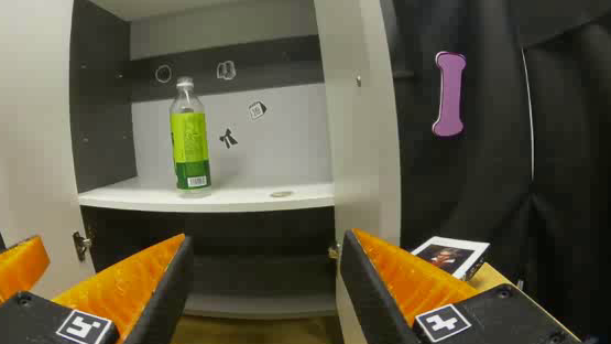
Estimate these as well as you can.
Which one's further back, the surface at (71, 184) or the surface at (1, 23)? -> The surface at (71, 184)
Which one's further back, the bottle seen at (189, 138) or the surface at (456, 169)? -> The surface at (456, 169)
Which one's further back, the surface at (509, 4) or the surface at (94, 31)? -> The surface at (509, 4)
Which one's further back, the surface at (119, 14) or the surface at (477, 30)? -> The surface at (477, 30)
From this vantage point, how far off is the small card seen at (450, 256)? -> ~0.570m
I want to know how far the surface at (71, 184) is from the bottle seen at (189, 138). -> ~0.265m
